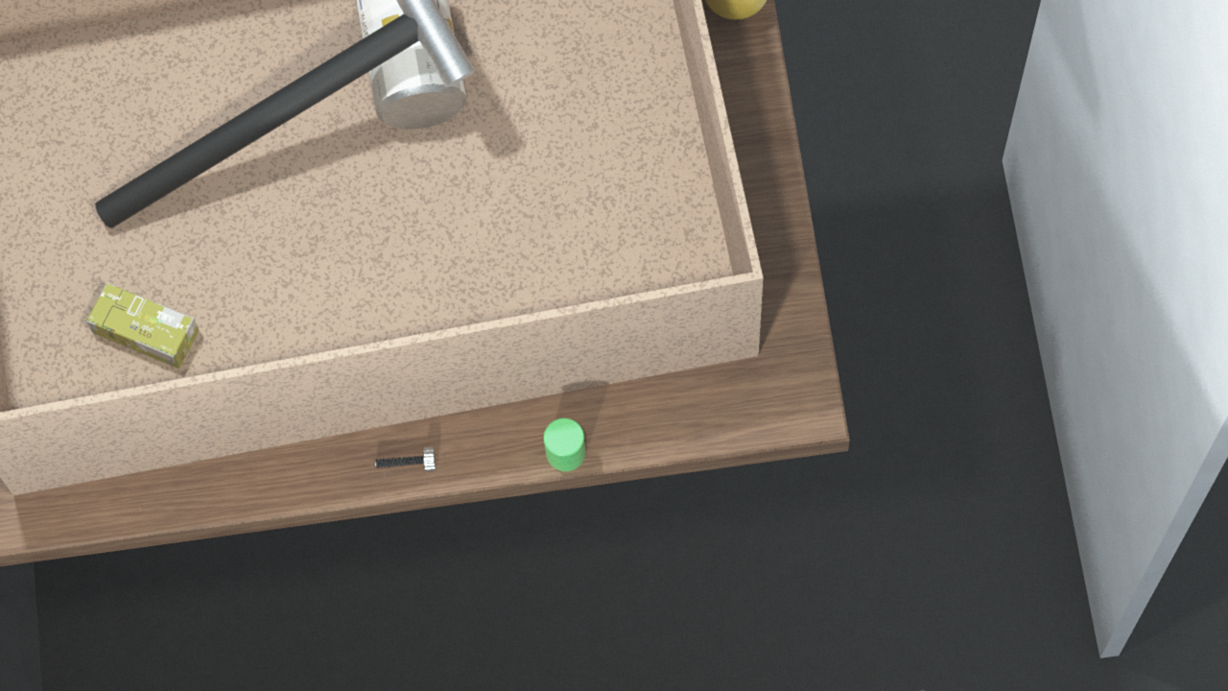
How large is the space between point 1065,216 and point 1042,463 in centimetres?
33.9

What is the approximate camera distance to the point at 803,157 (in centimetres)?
333.8

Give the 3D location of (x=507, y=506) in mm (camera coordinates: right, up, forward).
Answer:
(-114, -173, 3206)

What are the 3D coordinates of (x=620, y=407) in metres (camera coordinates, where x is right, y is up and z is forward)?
(0.005, -0.049, 2.357)

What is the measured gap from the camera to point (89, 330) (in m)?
2.388

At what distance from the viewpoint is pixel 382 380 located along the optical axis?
2.260m

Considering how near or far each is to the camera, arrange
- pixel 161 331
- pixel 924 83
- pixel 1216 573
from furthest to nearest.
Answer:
pixel 924 83 → pixel 1216 573 → pixel 161 331

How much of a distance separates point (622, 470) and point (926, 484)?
0.924m

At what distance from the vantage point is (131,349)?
7.813 ft

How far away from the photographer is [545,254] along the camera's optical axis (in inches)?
94.51

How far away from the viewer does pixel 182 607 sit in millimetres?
3176

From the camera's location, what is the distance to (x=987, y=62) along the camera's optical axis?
3.372m

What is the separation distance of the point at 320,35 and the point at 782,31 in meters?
1.022

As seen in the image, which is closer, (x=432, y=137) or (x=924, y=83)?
(x=432, y=137)

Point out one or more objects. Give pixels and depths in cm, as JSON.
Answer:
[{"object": "cylinder", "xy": [564, 444], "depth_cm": 230.5}, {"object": "hammer", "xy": [294, 103], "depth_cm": 235.7}]

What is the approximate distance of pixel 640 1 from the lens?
247.7 centimetres

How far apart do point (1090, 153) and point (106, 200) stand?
956mm

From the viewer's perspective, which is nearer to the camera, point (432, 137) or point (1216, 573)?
point (432, 137)
